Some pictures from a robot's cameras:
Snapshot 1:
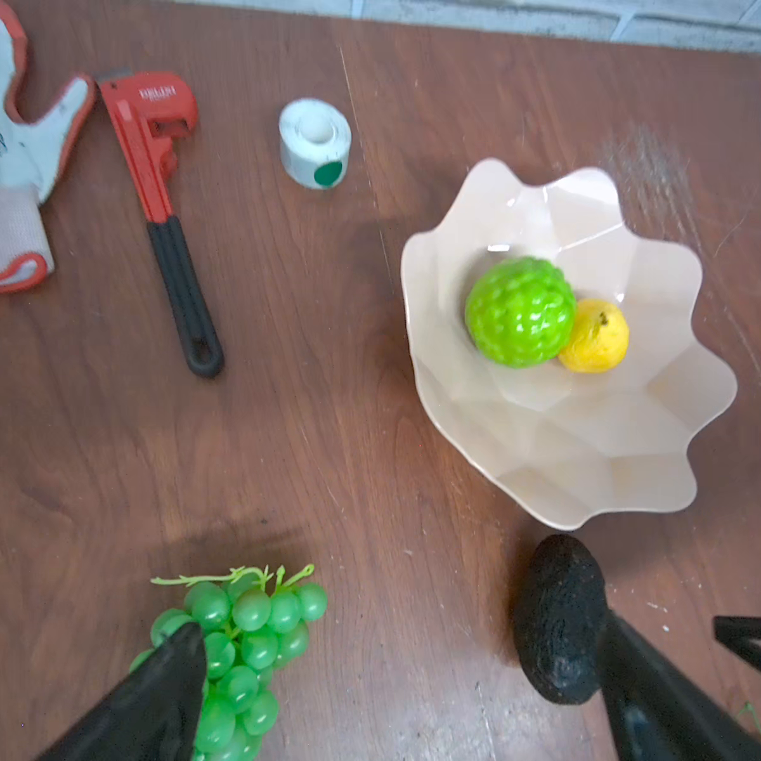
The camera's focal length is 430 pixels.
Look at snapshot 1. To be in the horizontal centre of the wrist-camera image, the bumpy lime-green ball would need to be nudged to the left.
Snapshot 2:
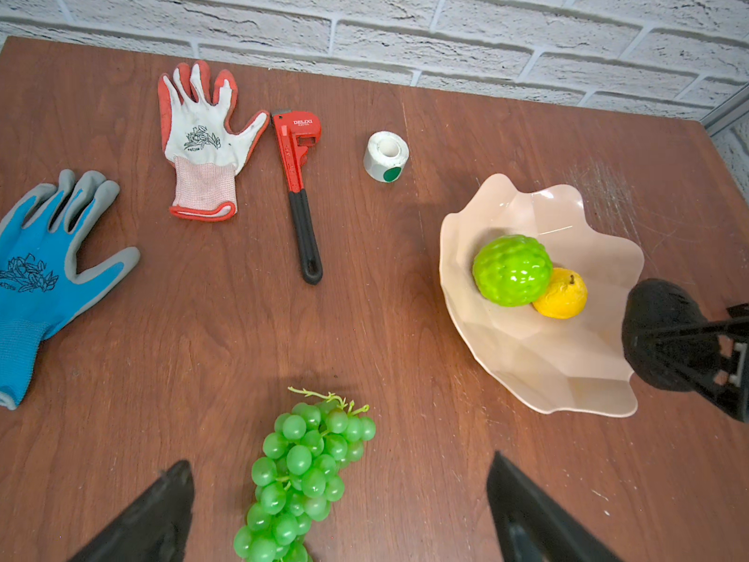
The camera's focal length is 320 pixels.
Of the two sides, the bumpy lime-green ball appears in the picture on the right.
